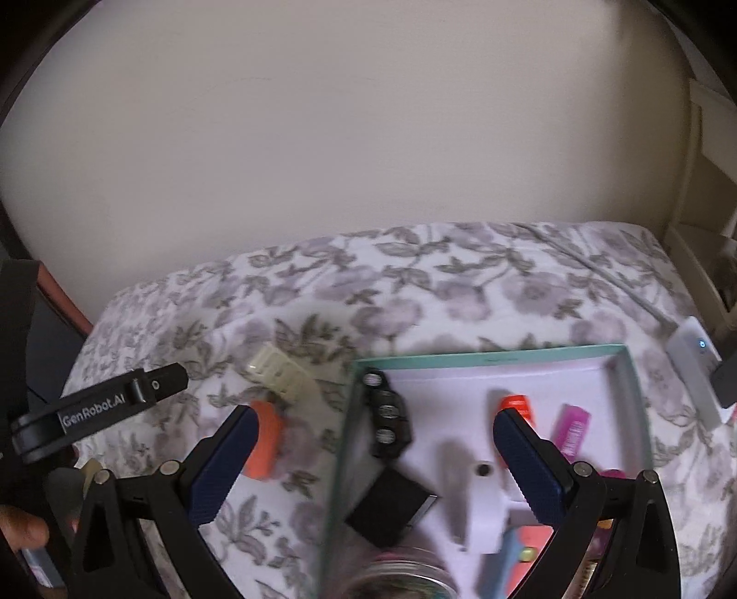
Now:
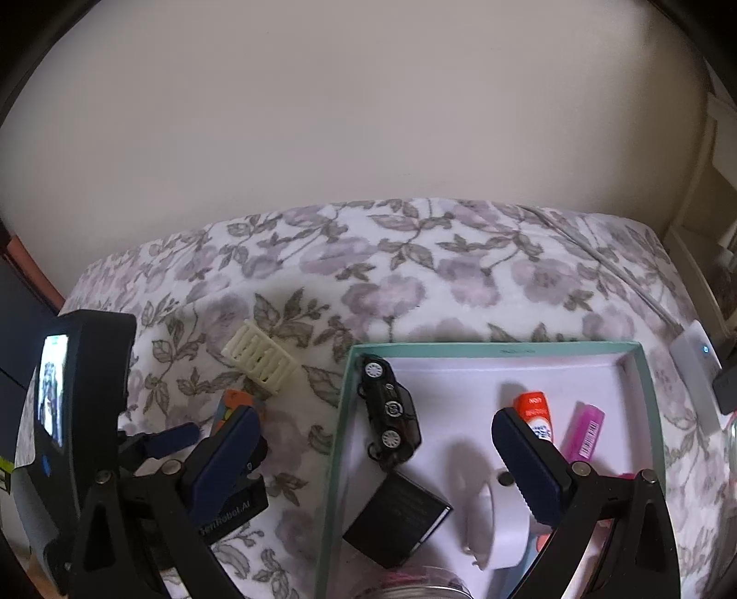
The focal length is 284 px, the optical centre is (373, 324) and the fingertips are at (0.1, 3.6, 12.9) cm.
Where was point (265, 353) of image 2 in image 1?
[283, 369]
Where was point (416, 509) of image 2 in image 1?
[407, 497]
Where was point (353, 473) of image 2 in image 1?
[356, 469]
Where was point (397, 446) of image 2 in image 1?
[391, 442]
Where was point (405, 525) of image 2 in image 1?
[397, 511]
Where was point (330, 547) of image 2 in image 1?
[334, 532]
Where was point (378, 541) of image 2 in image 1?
[373, 524]
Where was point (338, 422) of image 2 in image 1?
[344, 426]
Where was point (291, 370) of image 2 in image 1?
[306, 383]
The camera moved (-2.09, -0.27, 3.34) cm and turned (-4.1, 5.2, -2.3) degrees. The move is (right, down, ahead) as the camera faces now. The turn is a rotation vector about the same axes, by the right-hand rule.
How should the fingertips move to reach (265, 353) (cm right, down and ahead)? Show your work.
Same point in image 1: (283, 369)
Lens distortion: too large to triangulate
Depth ≈ 18.9 cm
Right of the camera ≈ -7.6 cm
Down from the camera ≈ 2.0 cm
From the fingertips = (right, down, depth) − fingertips = (-7.6, 2.0, 18.9) − (0.1, 3.6, 12.9) = (-7.7, -1.6, 6.0) cm
Would the fingertips close on that exact spot? no
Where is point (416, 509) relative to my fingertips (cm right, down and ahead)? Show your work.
Same point in image 1: (407, 497)
Lens distortion: too large to triangulate
Depth ≈ 12.5 cm
Right of the camera ≈ 2.2 cm
Down from the camera ≈ 9.7 cm
From the fingertips = (right, down, depth) − fingertips = (2.2, 9.7, 12.5) − (0.1, 3.6, 12.9) = (2.1, 6.1, -0.4) cm
Would the fingertips close on that exact spot? no
